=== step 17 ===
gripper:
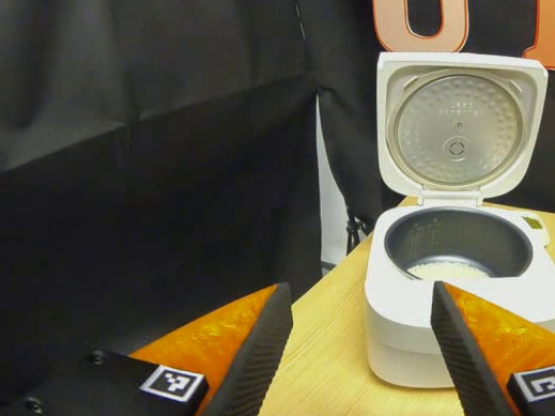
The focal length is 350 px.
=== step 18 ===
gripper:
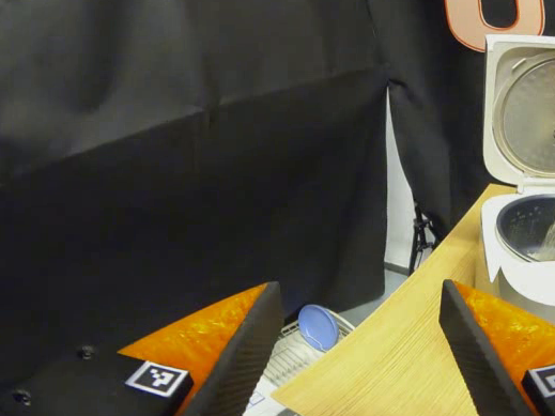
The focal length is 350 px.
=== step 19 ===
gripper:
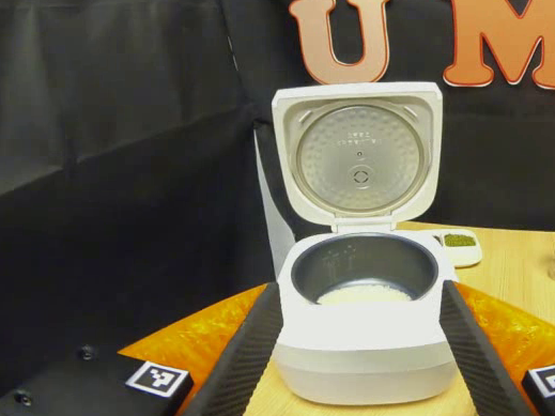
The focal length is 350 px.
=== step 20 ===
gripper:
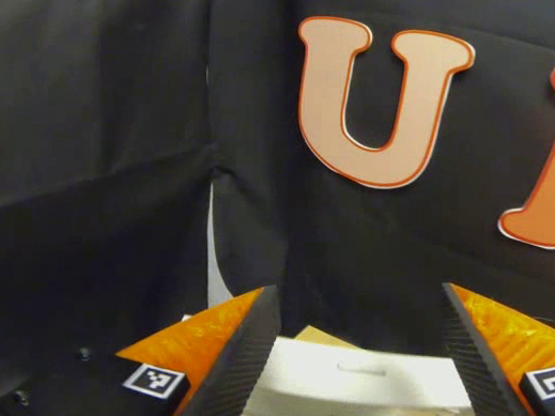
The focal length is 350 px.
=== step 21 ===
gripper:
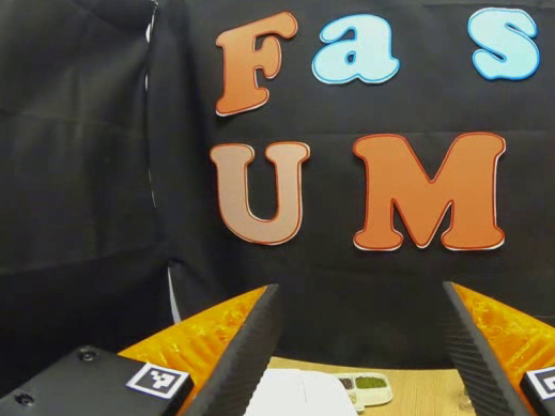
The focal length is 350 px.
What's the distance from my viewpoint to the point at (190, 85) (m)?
1.081
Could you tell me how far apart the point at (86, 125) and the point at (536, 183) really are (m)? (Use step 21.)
1.164
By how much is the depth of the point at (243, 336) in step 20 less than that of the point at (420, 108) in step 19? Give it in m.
0.301
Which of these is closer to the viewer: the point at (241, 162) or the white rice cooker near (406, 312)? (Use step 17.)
white rice cooker near (406, 312)
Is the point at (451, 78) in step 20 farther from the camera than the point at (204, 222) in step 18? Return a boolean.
False
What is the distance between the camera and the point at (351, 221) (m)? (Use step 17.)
1.353
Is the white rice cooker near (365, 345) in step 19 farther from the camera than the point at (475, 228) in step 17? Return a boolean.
False
